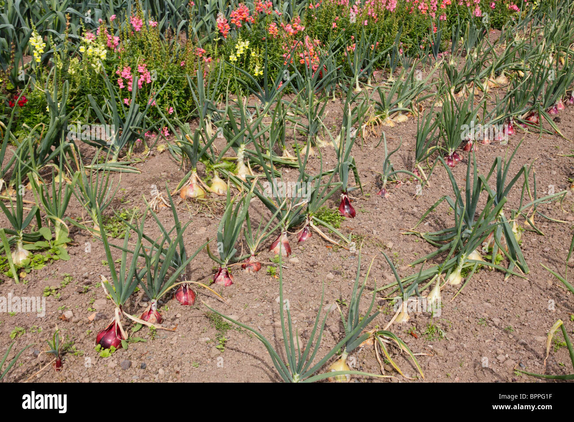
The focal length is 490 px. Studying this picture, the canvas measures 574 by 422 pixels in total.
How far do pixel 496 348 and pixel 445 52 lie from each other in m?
4.24

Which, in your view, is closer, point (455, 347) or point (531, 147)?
point (455, 347)

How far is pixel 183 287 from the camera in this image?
2531mm

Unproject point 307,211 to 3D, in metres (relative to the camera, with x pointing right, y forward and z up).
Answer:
(0.12, 2.98, 0.00)

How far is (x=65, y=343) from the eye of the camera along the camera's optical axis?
2.32m

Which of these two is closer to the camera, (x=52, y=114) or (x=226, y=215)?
(x=226, y=215)

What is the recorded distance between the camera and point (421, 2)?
5.54 meters

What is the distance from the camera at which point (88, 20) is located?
455 centimetres

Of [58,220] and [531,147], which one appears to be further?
[531,147]

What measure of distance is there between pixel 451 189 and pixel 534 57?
1990 mm

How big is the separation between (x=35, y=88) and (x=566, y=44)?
4992 mm

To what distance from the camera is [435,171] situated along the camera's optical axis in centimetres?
377

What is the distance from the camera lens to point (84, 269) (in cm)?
276

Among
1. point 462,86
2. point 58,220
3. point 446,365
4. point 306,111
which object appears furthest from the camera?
point 462,86

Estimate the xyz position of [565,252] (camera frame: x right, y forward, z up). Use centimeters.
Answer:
(165, 288, -25)

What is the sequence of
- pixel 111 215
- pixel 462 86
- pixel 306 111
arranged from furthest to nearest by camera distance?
pixel 462 86
pixel 306 111
pixel 111 215

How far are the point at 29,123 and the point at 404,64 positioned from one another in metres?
3.36

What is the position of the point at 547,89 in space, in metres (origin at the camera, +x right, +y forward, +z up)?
(2.20, 4.13, 1.03)

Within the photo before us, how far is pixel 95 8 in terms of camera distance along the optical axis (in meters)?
4.73

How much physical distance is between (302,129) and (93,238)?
6.27 ft

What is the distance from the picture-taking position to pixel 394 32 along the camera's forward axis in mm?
5180

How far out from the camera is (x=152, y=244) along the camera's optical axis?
2.59m

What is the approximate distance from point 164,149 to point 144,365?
2173 mm
